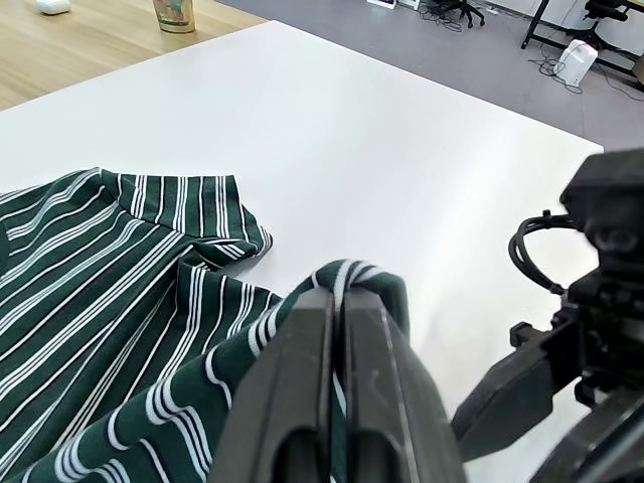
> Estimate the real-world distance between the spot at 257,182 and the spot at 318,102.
0.216 meters
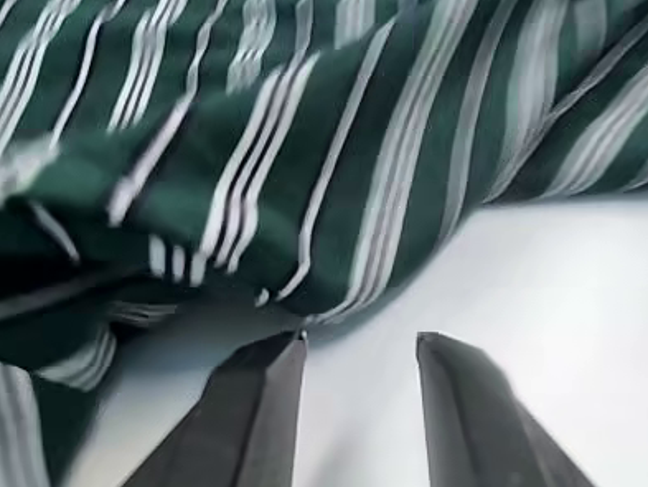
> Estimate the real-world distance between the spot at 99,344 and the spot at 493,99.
0.130 meters
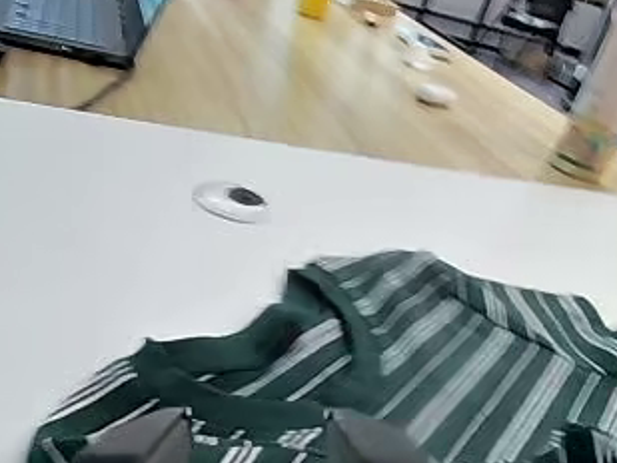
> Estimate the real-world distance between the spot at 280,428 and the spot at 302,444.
0.012 meters
